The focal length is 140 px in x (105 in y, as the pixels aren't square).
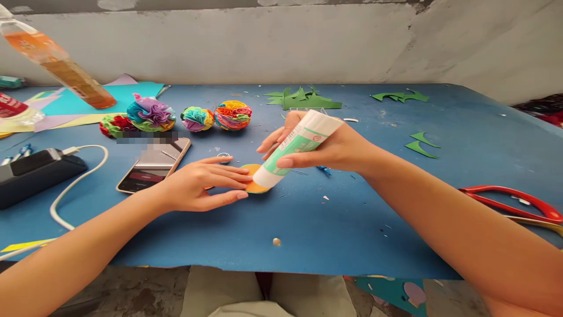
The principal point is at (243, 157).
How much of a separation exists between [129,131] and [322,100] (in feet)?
1.605

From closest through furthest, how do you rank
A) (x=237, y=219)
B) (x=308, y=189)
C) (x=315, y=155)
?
1. (x=315, y=155)
2. (x=237, y=219)
3. (x=308, y=189)

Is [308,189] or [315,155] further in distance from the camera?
[308,189]

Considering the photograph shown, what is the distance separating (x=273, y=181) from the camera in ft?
0.526

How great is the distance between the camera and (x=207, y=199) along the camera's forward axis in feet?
0.531

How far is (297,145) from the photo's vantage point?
12.2 cm

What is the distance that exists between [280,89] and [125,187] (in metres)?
0.516

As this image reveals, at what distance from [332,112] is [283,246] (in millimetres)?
404

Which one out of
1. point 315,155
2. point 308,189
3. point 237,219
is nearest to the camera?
point 315,155

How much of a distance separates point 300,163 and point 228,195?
3.75 inches

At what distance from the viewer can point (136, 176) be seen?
0.246 m

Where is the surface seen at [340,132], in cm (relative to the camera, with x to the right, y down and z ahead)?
(8.9, -3.1, 12.8)

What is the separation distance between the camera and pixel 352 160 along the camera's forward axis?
0.124m

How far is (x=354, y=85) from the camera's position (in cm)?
46.8

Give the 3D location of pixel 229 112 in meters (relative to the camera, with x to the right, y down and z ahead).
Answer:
(-0.026, -0.115, 0.270)

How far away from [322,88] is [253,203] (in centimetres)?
51.3

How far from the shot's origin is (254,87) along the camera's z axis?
18.04 inches

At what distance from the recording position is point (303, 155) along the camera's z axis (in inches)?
4.56

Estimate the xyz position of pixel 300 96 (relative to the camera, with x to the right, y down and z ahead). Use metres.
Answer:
(0.158, -0.223, 0.382)

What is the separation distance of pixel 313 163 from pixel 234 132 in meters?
0.241

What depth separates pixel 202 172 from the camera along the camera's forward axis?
0.165m
